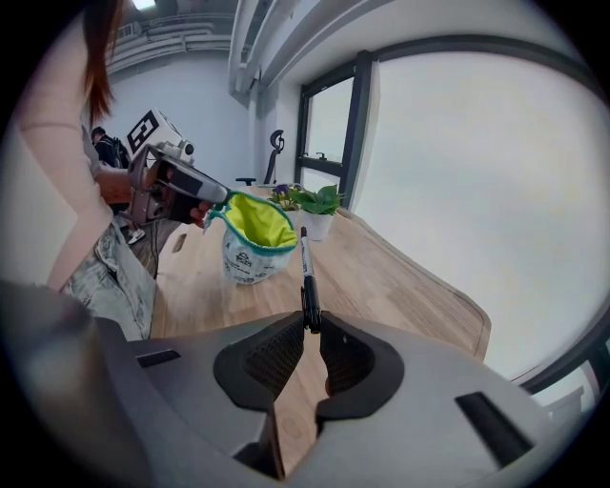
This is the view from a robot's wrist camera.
(1) Does the spot at pixel (224,323) appear deeper in the image than the table seen at (381,276)? Don't guess: give "None" if it isn't shown.
Solution: No
(2) Point to a pen. Don't guess: give "None" if it isn't shown.
Solution: (307,276)
(3) which is deeper the spot at pixel (217,143) or the spot at pixel (203,205)
Use a full sentence.
Solution: Comparing the spot at pixel (217,143) with the spot at pixel (203,205), the object at greater depth is the spot at pixel (217,143).
(4) How much distance separates the camera from the spot at pixel (198,152), in inches? Use a full sentence.
Solution: Along the camera's viewing axis, the spot at pixel (198,152) is 67.7 in out.
